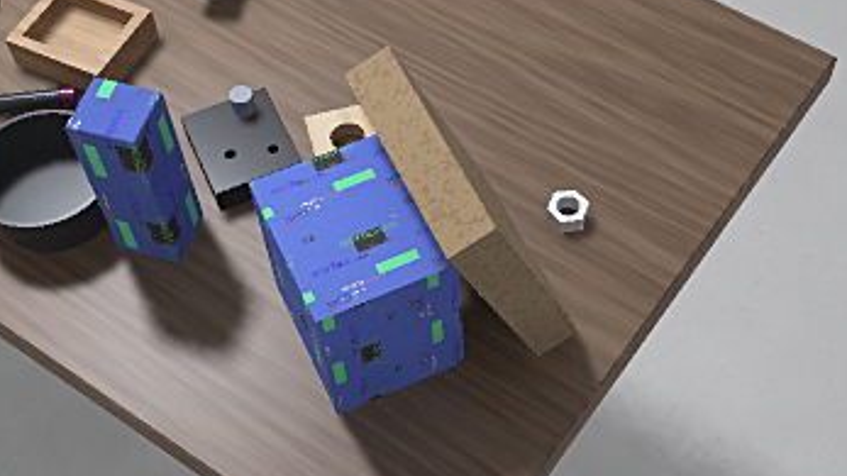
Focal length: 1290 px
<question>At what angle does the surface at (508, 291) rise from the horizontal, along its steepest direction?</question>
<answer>90°</answer>
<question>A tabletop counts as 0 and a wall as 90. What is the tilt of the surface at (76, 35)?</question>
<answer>0°</answer>
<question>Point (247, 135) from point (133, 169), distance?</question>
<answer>13 cm</answer>
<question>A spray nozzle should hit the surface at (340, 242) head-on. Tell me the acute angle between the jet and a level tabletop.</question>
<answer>90°</answer>
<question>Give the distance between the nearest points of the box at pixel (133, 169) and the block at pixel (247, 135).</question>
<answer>1 cm</answer>
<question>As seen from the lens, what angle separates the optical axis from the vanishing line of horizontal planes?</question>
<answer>56°</answer>
